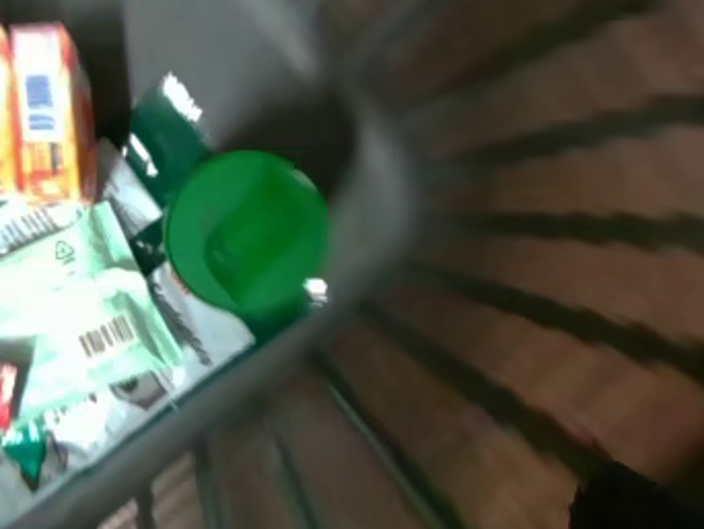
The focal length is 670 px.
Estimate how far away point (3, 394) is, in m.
0.318
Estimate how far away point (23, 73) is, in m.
0.294
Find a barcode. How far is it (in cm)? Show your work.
Location: (108, 338)
Edges: (82, 349), (131, 326)
Span in the image = √((131 − 82)² + (349 − 326)²) = 54 px
True span ≈ 2.6 cm
Depth = focal length × true span / span in the image = 670 × 2.6 / 54 = 32.3 cm
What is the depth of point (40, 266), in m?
0.335
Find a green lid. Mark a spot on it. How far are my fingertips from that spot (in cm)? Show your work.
Where the fingertips would meet: pixel (258, 496), depth ≈ 9.5 cm
Green lid: pixel (245, 225), depth ≈ 28.8 cm
Forward = object depth − fingertip depth = 28.8 − 9.5 = 19.3 cm
Right of the fingertips ≈ -0.7 cm
Down from the fingertips ≈ -4.9 cm
Straight-line distance = √(forward² + right² + down²) = √(19.3² + (-0.7)² + (-4.9)²) = 19.9 cm
